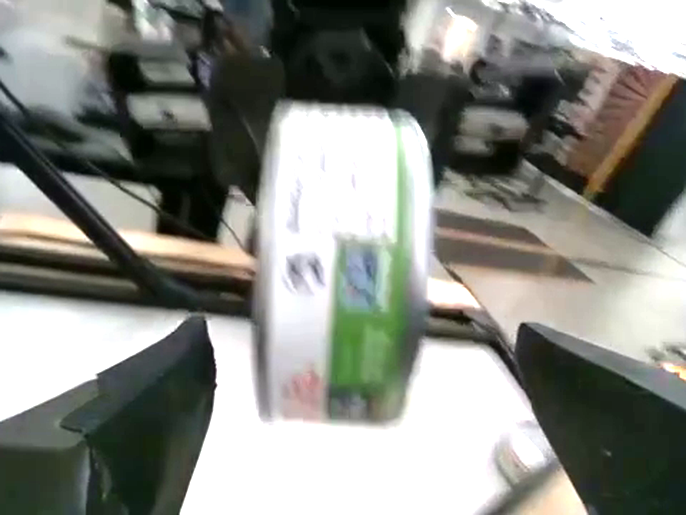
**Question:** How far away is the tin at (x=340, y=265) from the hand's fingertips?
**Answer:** I'd put it at 2.2cm.

